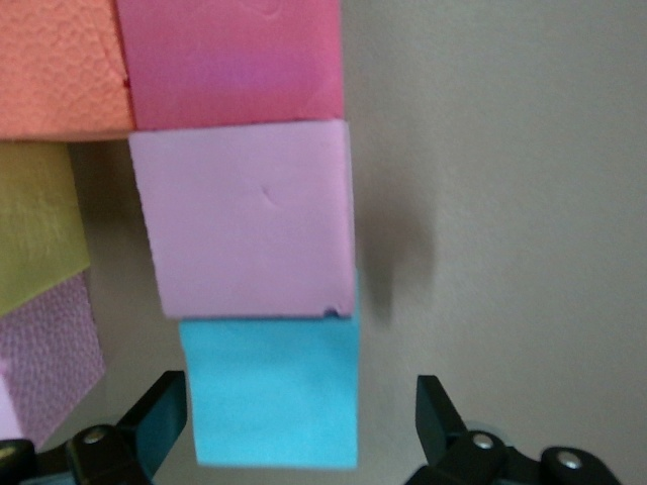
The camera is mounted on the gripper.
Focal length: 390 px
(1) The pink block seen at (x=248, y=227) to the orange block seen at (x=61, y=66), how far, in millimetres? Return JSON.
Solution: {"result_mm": 67}
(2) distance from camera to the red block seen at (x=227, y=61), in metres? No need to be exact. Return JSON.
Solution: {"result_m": 0.10}
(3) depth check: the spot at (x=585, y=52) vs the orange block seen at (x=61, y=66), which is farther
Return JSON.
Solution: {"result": "spot at (x=585, y=52)"}
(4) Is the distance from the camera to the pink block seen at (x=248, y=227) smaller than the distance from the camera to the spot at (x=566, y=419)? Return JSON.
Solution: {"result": true}
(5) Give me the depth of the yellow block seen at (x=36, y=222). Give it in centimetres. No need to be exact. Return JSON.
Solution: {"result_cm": 15}
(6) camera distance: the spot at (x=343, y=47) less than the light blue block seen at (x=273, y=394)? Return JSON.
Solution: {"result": false}
